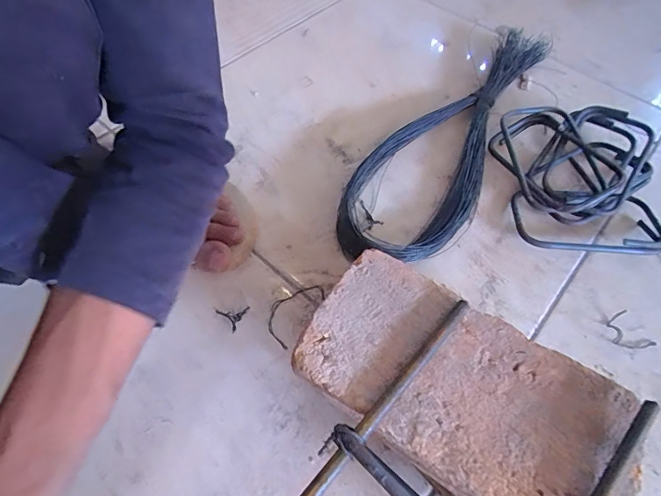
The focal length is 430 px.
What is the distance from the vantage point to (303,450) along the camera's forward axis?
0.335 meters

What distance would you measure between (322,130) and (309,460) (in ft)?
1.136

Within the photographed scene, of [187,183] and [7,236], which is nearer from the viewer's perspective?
[7,236]

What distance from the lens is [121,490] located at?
324 millimetres

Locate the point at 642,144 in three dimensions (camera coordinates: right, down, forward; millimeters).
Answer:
(341, -113, 439)

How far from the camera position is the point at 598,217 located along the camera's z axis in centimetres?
42.1

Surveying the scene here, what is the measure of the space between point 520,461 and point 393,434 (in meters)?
0.072

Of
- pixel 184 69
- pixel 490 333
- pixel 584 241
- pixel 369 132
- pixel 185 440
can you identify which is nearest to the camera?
pixel 184 69

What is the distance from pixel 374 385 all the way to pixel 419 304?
0.062 m

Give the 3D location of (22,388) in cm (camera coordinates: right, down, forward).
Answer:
(-14.7, 6.7, 21.8)

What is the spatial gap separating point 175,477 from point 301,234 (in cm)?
22.7

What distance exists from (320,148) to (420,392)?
0.318m

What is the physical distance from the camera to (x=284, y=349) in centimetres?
37.3

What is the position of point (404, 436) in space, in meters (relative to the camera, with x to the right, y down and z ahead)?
(0.043, 0.109, 0.250)

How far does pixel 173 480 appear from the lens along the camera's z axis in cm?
32.9

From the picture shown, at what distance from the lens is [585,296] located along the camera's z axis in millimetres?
389

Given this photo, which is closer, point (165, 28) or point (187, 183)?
point (165, 28)

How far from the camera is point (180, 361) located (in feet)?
1.216

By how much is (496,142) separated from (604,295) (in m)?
0.206

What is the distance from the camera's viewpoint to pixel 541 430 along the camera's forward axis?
0.805ft

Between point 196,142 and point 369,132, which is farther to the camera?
point 369,132

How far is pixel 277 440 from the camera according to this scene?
0.341m

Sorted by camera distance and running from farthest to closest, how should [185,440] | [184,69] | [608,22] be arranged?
[608,22]
[185,440]
[184,69]
